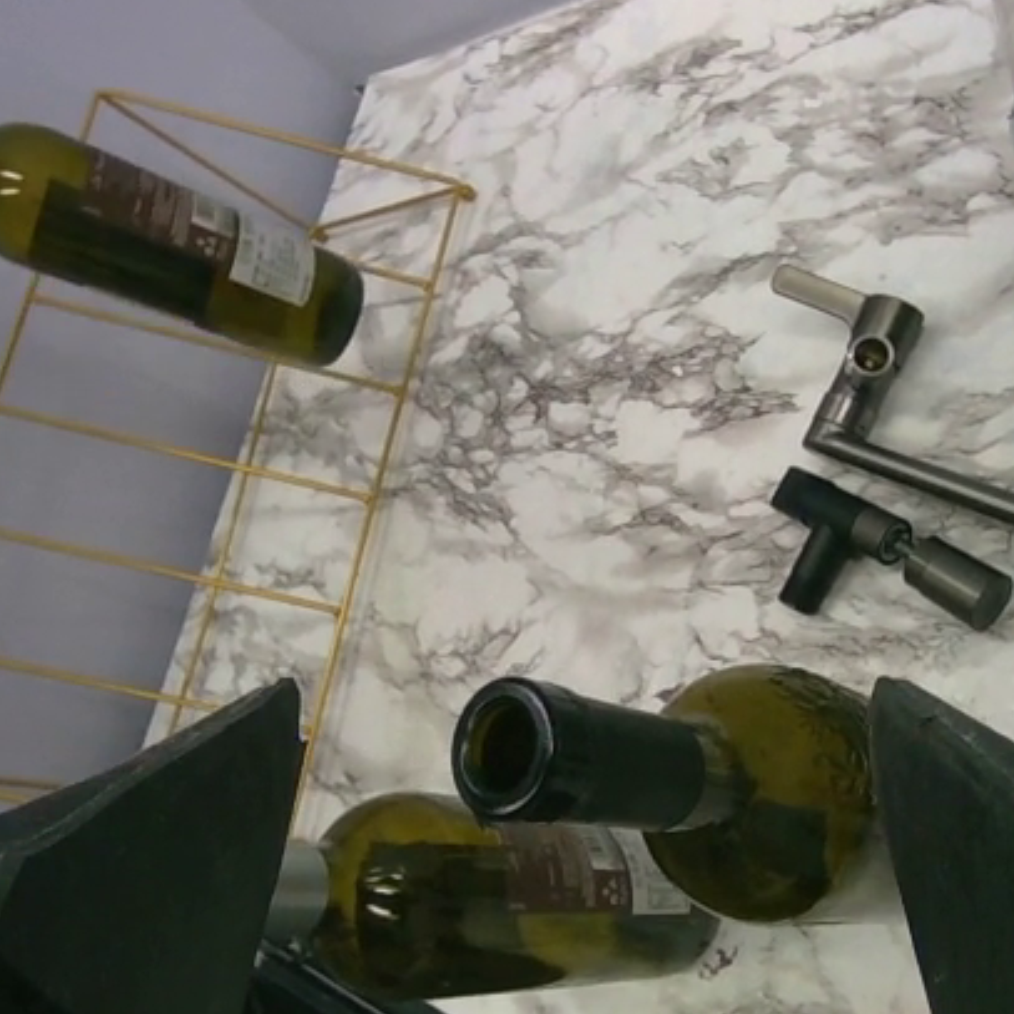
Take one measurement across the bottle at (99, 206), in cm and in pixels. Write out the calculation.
Physical size: about 6.7 cm
Endpoints: (69, 279), (119, 159)
Size in the image = sqrt((119 - 69)^2 + (279 - 159)^2) = 130 px
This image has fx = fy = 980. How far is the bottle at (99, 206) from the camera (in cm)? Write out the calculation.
Depth = focal length * physical size / size in the image = 980 * 6.7 / 130 = 50.5 cm
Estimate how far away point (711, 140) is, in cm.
62.5
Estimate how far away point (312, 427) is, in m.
0.808
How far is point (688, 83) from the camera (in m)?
0.653
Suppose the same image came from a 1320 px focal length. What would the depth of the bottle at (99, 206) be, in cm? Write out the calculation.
Depth = focal length * physical size / size in the image = 1320 * 6.7 / 130 = 68.0 cm
